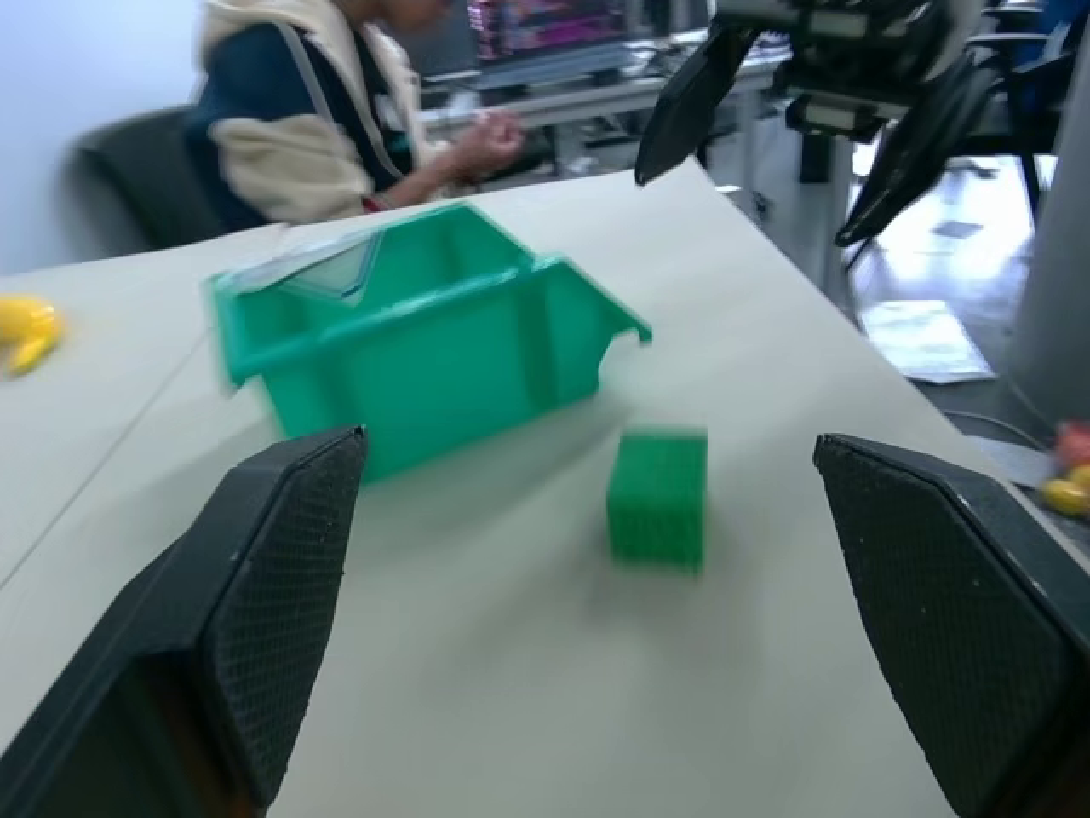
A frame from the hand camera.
I'm trying to figure out the layout here. Is the teal bin seen at (426, 334) on the left or the right of the green block seen at (659, 493) in the photo?
[a] right
[b] left

[b]

To get to the teal bin seen at (426, 334), does the green block seen at (659, 493) need to travel up or down in the frame?
[a] down
[b] up

[b]

From what you can see, is the green block seen at (659, 493) narrow enough to fit between fingers opened to 8 cm?
[a] No
[b] Yes

[b]

